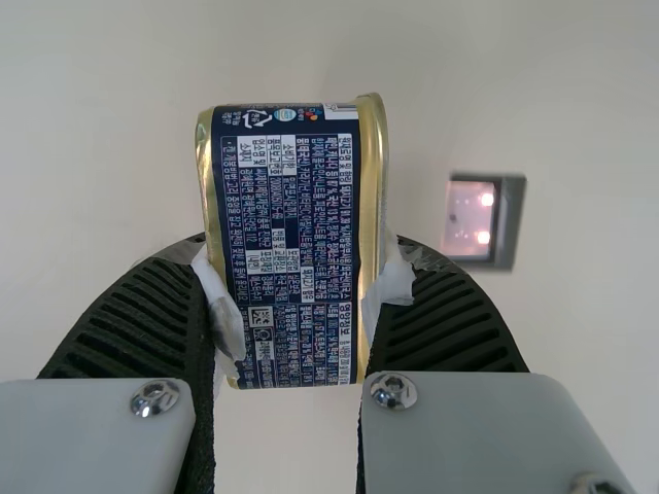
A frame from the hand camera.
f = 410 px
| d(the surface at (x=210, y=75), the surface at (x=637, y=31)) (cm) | 25 |
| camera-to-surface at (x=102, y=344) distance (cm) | 8 |
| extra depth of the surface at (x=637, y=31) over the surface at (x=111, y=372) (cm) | 16 |
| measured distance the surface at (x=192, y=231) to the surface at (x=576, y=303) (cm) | 26 |
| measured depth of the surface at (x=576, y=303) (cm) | 28 |
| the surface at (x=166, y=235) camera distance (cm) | 21 |
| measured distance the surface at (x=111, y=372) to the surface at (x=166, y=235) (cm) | 15 |
